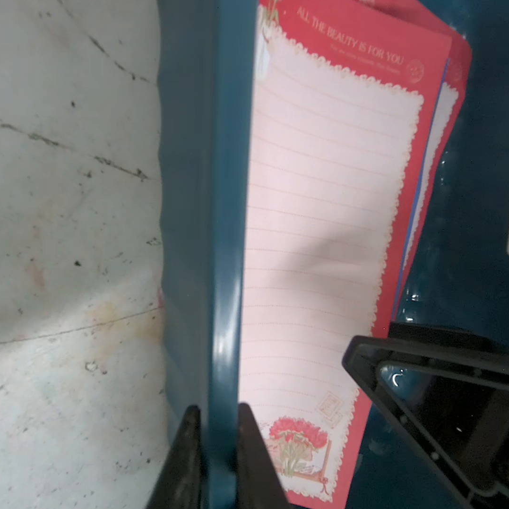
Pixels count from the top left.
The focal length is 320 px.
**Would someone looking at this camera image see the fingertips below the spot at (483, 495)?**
no

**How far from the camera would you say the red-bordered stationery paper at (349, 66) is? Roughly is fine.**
approx. 0.14 m

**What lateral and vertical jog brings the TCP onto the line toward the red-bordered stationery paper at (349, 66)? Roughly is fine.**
0.06 m right, then 0.09 m up

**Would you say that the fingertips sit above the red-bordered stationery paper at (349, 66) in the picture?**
no

